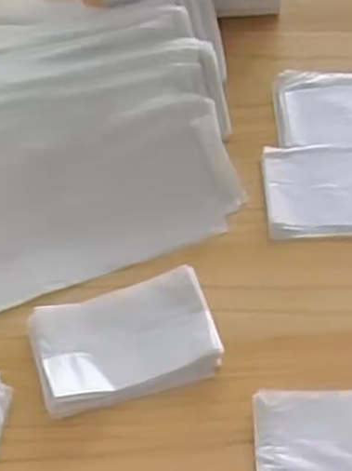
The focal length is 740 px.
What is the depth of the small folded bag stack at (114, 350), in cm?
55.0
